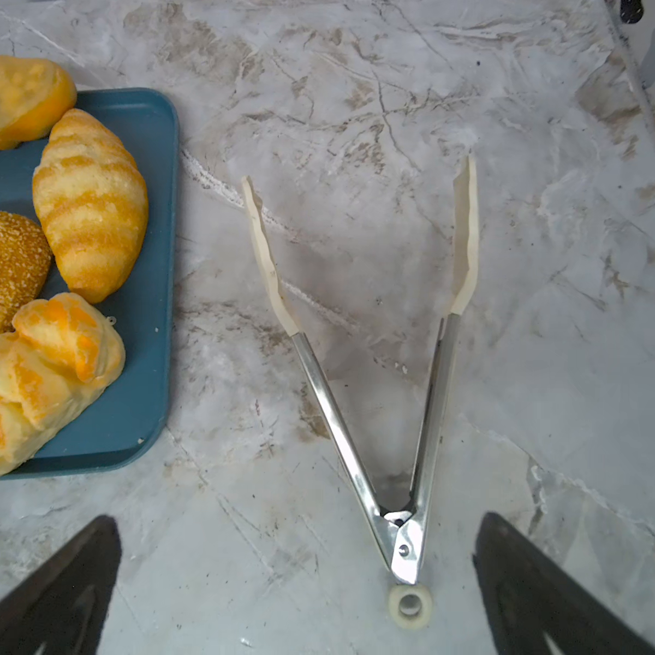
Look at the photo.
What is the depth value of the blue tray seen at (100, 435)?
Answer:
The camera is 233 millimeters from the blue tray seen at (100, 435).
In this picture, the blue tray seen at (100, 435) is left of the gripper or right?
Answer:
It's left for the blue tray seen at (100, 435).
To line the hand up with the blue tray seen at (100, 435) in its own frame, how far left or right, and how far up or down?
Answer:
In the gripper's own frame, pointing the fingers straight at the blue tray seen at (100, 435) calls for a shift of 122 millimeters to the left and 76 millimeters down.
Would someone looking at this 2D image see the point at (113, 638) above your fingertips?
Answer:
No.
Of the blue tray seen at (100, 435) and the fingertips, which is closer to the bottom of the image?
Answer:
The fingertips are nearer the bottom of the image than the blue tray seen at (100, 435).
